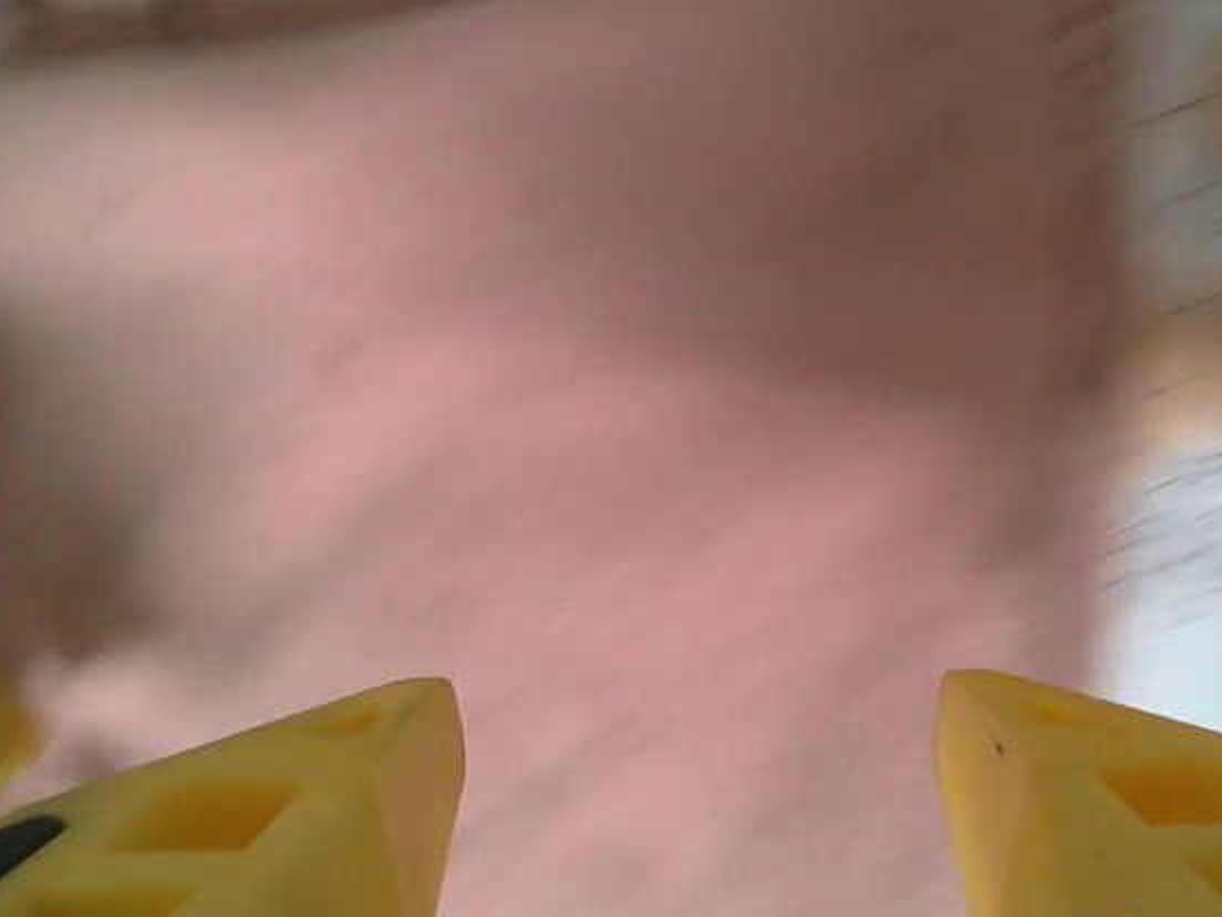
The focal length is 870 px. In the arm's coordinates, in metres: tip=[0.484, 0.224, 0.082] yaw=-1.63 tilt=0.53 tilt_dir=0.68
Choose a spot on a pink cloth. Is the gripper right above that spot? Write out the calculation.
Pink cloth: at (605, 351)
Spot straight below the gripper: (830, 563)
Error right in the image: about -0.043 m
Error up in the image: about 0.039 m
Image right, in the arm's axes = (cos(yaw), sin(yaw)) = (cos(-1.63), sin(-1.63)) = (-0.059, -0.998)
Image up, in the arm's axes = (-sin(yaw), cos(yaw)) = (0.998, -0.059)
Move = error right * image right + error up * image up = -0.043 * (-0.059, -0.998) + 0.039 * (0.998, -0.059) = (0.041, 0.041) m
Target = tip + move = (0.484, 0.224) + (0.041, 0.041) = (0.525, 0.265) m
Length of the move = sqrt(0.041^2 + 0.041^2) = 0.058 m
Lined up (within 0.02 m)? 0.058 >= 0.02, so no
